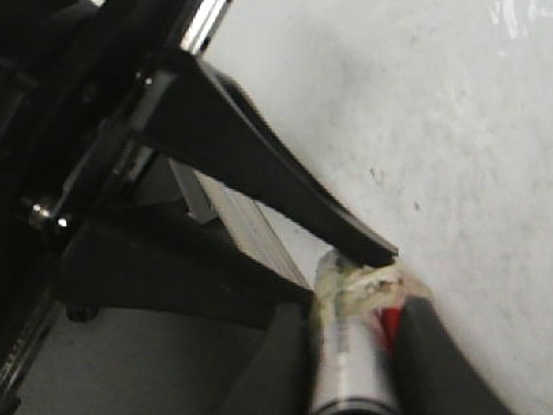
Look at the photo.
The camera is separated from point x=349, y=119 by 26.8 cm.
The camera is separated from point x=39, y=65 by 16.0 cm.
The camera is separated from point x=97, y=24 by 16.4 cm.
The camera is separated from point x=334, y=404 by 8.2 cm.
